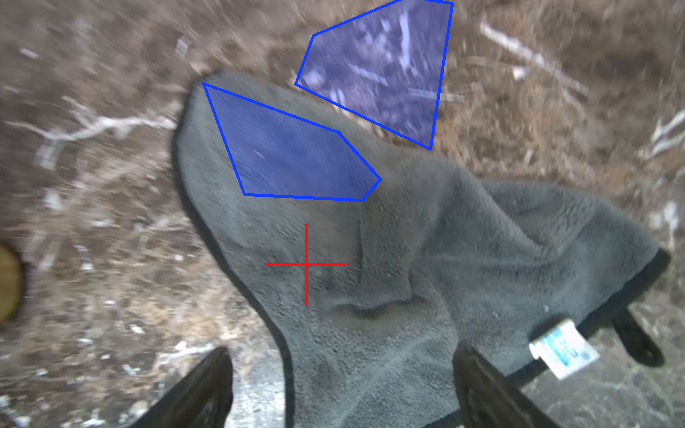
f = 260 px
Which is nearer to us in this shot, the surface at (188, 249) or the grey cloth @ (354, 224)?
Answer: The grey cloth @ (354, 224)
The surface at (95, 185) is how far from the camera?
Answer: About 196 millimeters
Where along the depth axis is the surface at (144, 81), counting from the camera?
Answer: About 201 millimeters
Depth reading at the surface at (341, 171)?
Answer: About 168 millimeters
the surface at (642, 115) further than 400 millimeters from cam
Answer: No
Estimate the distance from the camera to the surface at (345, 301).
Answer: About 154 millimeters
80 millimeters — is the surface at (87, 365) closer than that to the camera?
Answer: No
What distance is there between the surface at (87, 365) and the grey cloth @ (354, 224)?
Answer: About 219 millimeters
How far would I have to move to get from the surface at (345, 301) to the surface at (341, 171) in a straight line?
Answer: About 77 millimeters
